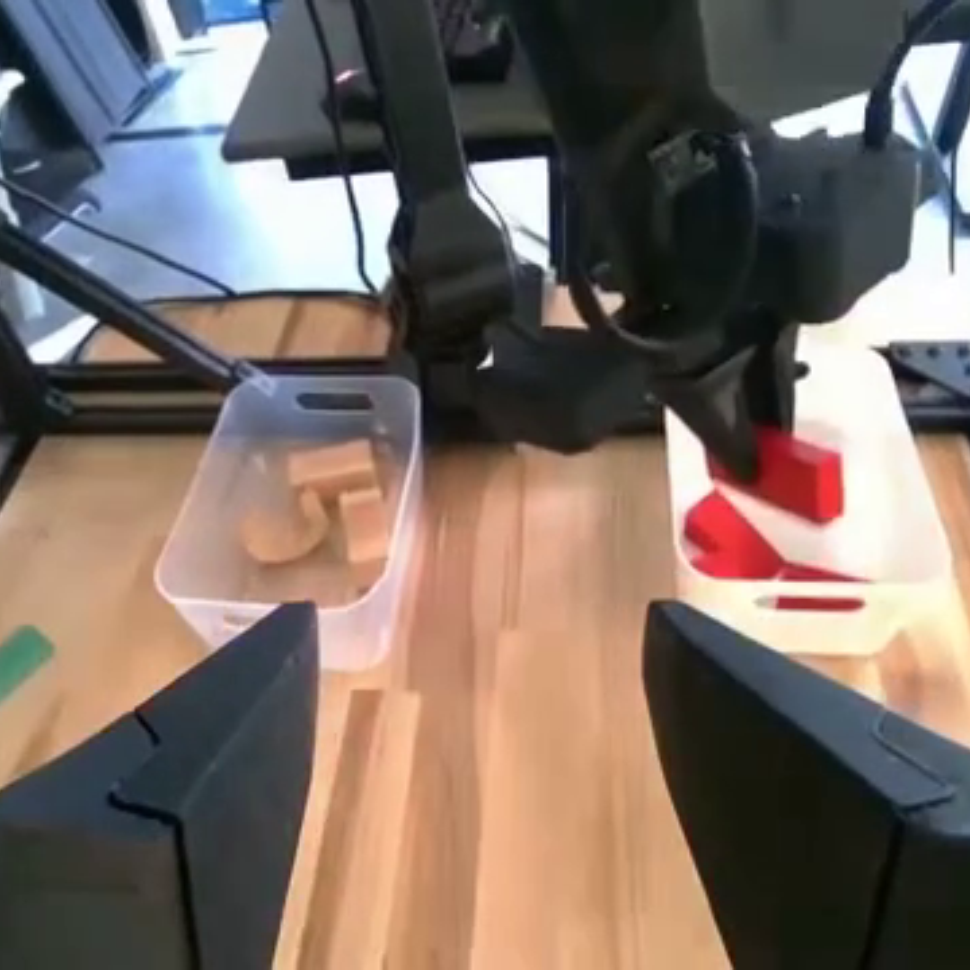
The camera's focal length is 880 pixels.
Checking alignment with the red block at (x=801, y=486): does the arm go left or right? Right.
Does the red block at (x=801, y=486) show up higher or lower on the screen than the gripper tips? Higher.
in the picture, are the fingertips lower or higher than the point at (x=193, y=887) Higher.
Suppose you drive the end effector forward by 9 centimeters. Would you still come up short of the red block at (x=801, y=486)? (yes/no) Yes.
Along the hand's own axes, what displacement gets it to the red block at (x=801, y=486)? Right: 14.4 centimeters, down: 6.6 centimeters, forward: 22.7 centimeters.
